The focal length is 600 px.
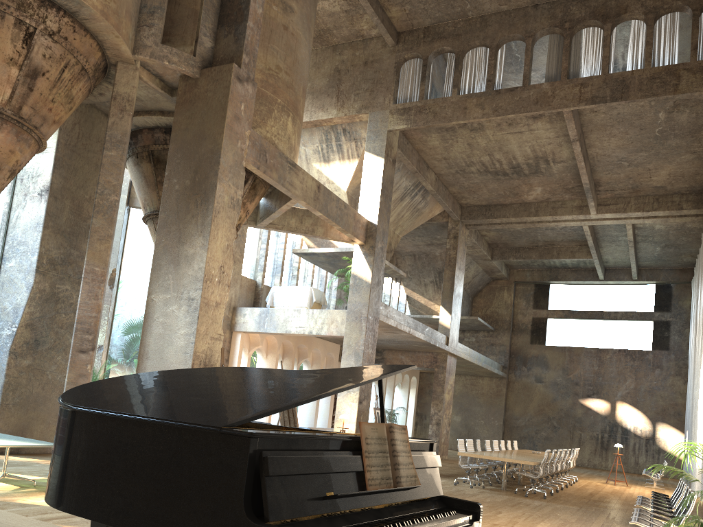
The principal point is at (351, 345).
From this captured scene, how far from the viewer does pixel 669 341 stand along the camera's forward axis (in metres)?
27.2

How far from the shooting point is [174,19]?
37.0ft

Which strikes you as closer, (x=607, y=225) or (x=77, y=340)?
(x=77, y=340)

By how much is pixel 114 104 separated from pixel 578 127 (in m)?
11.2

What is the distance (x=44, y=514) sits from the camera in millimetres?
6140

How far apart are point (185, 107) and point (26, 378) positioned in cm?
544

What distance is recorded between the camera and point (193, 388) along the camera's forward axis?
2.33 m

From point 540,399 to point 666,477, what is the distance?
629 cm

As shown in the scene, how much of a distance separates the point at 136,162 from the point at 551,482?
40.1ft

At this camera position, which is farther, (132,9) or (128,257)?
(128,257)

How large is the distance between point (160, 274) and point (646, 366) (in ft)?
80.6

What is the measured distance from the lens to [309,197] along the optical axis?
13070mm

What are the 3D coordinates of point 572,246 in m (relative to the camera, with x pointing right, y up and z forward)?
(9.39, 4.22, 25.67)

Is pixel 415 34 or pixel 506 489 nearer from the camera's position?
pixel 506 489

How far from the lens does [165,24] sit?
11.3m

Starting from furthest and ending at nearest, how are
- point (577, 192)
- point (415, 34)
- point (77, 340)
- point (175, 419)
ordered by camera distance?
1. point (577, 192)
2. point (415, 34)
3. point (77, 340)
4. point (175, 419)

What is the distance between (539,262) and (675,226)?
726cm

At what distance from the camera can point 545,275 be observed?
29780mm

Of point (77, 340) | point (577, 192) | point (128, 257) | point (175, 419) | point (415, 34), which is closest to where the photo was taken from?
point (175, 419)

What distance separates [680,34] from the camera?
59.4ft

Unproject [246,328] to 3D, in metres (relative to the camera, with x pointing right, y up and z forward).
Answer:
(-3.03, 0.48, 17.44)

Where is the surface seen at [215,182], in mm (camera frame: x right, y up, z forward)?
(-2051, 2442, 9081)

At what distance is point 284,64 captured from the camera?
12.2 meters
